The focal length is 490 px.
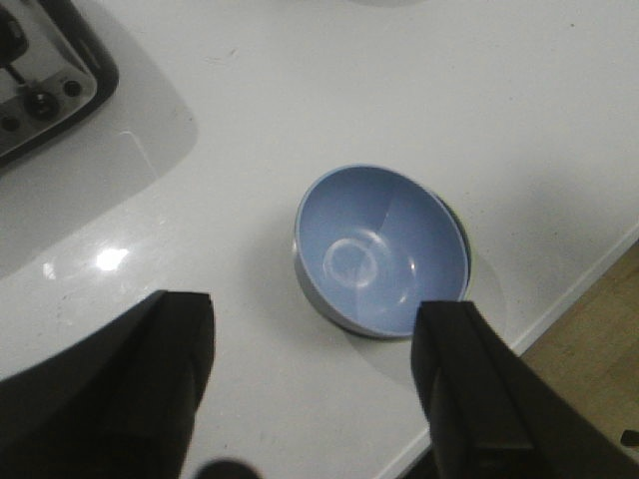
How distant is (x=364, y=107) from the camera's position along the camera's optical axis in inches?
19.41

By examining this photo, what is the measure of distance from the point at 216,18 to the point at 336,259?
31.2 centimetres

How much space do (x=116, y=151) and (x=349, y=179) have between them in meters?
0.239

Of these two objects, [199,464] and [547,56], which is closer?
[199,464]

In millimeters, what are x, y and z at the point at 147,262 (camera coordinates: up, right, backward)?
(-40, -150, -427)

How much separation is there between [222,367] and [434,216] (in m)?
0.209

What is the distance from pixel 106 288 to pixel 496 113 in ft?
1.308

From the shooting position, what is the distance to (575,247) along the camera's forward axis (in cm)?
43.2

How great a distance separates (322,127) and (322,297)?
0.210 metres

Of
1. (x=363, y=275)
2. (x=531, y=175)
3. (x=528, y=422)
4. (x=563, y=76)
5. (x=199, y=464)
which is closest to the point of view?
(x=528, y=422)

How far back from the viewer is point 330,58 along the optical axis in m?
0.518

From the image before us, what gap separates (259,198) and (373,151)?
11.9 centimetres

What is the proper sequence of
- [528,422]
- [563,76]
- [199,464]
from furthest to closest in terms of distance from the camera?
[563,76], [199,464], [528,422]

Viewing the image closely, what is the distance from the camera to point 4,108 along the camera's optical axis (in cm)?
42.1

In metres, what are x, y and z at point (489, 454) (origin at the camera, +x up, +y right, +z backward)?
(-0.035, 0.025, -0.072)

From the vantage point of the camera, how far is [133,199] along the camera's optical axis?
0.453 metres

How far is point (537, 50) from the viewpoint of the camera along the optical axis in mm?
518

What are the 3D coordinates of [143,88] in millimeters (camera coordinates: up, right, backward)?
(132, -182, -506)

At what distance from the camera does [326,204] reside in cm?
39.3

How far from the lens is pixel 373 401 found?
1.249 ft

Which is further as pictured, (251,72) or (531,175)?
(251,72)

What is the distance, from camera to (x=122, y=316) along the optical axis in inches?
3.82

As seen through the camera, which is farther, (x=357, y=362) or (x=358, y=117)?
(x=358, y=117)
